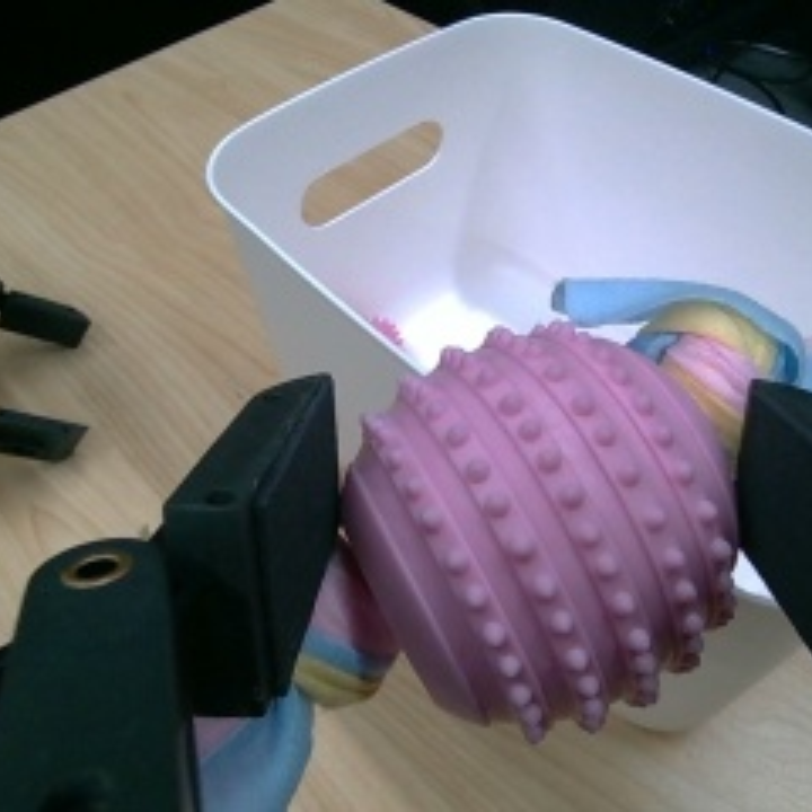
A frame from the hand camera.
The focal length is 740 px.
- Which would the camera see as farther away: the white bin or the pink ribbed ball toy?
- The white bin, by depth.
- Does the pink ribbed ball toy stretch wider than 0.11 meters? True or false?
- False.
